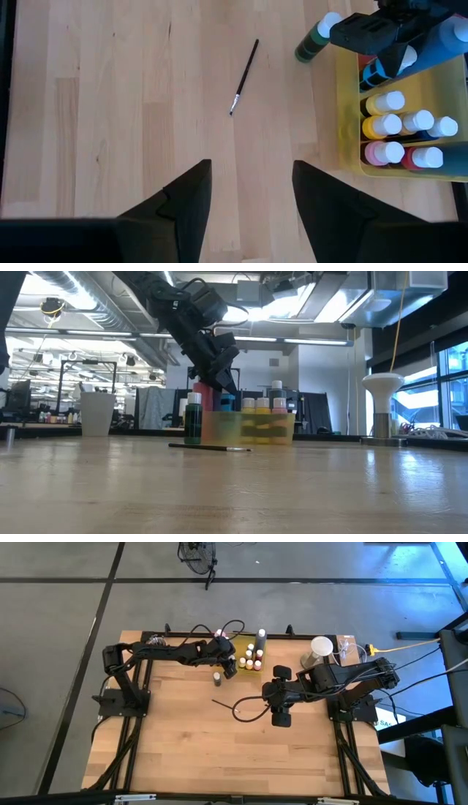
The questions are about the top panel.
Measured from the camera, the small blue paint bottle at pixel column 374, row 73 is 0.349 m away.
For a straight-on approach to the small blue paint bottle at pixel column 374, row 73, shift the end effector 0.198 m to the right and 0.012 m up.
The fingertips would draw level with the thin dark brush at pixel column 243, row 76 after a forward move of 0.303 m.
